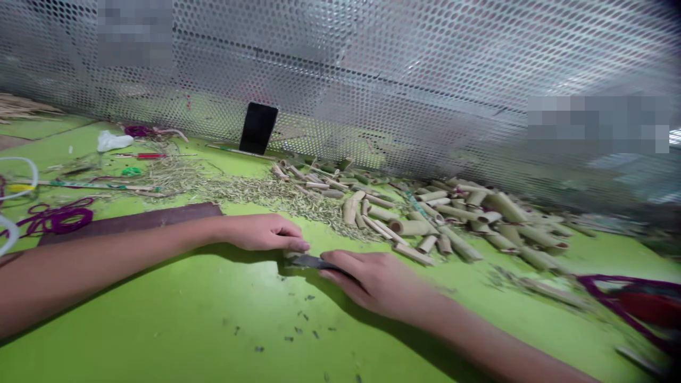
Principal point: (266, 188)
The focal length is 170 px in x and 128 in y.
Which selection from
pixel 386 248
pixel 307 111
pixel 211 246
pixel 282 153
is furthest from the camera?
pixel 307 111

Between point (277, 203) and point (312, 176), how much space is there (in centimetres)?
13.7

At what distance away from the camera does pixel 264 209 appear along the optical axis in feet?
1.08

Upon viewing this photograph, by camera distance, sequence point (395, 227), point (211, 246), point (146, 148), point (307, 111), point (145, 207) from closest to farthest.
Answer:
1. point (211, 246)
2. point (145, 207)
3. point (395, 227)
4. point (146, 148)
5. point (307, 111)

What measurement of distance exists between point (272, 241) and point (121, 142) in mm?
431

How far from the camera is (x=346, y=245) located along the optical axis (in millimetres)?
299

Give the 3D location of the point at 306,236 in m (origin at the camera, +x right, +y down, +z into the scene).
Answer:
(0.071, 0.112, 0.300)

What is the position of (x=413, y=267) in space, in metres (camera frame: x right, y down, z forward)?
(0.253, 0.180, 0.293)

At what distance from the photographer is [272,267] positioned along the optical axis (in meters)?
0.24

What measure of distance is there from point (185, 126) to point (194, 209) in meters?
1.24

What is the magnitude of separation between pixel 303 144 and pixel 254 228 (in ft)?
4.00

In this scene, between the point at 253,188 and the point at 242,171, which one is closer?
the point at 253,188

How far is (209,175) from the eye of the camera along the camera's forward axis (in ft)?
1.24

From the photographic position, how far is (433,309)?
0.593ft

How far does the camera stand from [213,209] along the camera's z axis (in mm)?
303

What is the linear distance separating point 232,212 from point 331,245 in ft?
0.62

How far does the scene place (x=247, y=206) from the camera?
1.073ft

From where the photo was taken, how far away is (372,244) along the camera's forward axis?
0.31m

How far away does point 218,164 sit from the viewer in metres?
0.42

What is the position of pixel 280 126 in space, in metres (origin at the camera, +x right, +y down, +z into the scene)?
(0.095, -0.579, 1.175)

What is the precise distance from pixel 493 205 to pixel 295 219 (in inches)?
18.68

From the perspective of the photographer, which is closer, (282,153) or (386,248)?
(386,248)

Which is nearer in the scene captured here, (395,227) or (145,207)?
(145,207)
